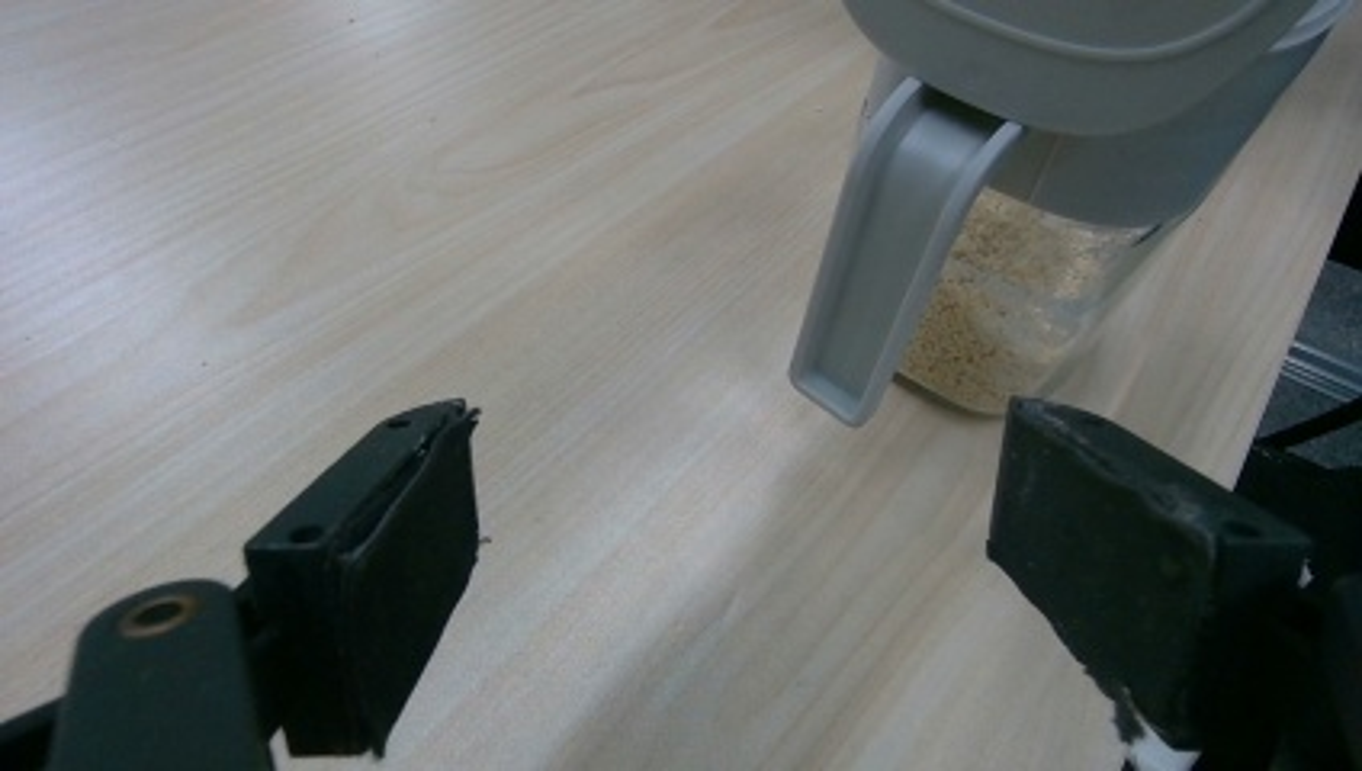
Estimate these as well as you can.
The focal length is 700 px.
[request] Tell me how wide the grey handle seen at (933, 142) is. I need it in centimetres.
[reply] It's about 2.2 centimetres across.
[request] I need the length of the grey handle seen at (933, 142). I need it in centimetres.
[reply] My estimate is 6.8 centimetres.
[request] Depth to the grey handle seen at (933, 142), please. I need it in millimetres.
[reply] The camera is 122 millimetres from the grey handle seen at (933, 142).
